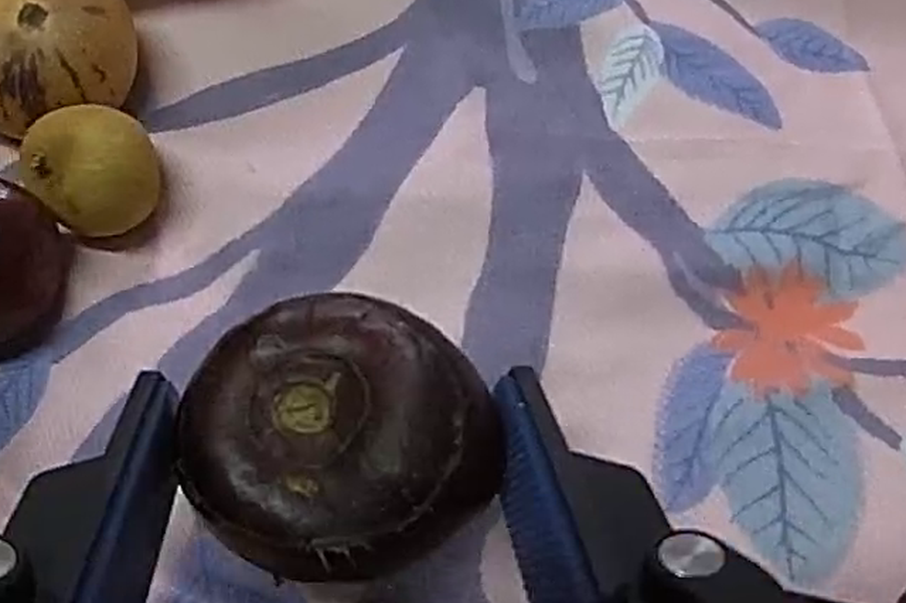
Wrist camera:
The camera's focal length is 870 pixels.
Prompt: Ignore everything else; how wide is the flattish dark purple fruit at pixel [339, 450]?
Response: Approx. 1.6 inches.

